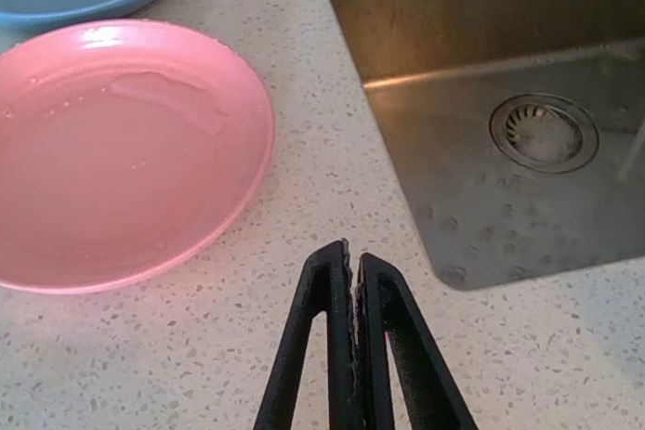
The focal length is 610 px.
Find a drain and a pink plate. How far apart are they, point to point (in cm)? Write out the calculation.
Drain: at (540, 127), depth ~ 67.2 cm
Pink plate: at (89, 164), depth ~ 36.3 cm
Gap across the image ~ 41.3 cm
Depth gap = 67.2 - 36.3 = 30.9 cm
Total distance = sqrt(gap across the image**2 + depth gap**2) = sqrt(41.3**2 + 30.9**2) = 51.6 cm
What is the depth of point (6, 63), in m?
0.38
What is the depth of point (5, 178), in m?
0.35
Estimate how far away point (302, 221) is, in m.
0.34
